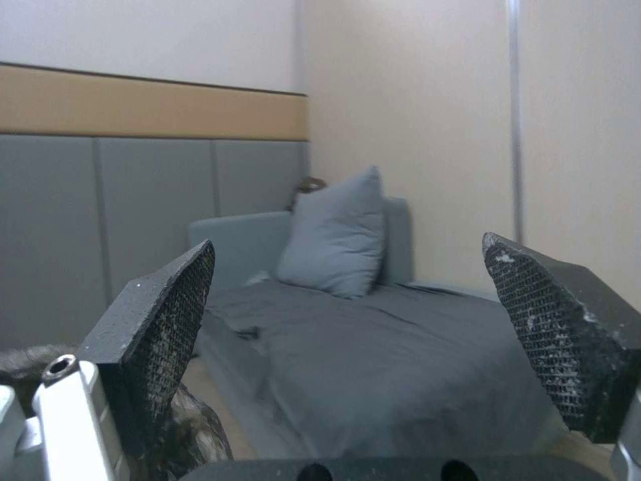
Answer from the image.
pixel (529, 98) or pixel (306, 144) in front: Pixel (529, 98).
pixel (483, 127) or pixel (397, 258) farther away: Pixel (397, 258).
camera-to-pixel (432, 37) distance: 42.3 inches.
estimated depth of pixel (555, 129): 34.4 inches.
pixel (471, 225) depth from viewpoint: 42.7 inches.
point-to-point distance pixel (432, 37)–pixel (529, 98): 13.7 inches.
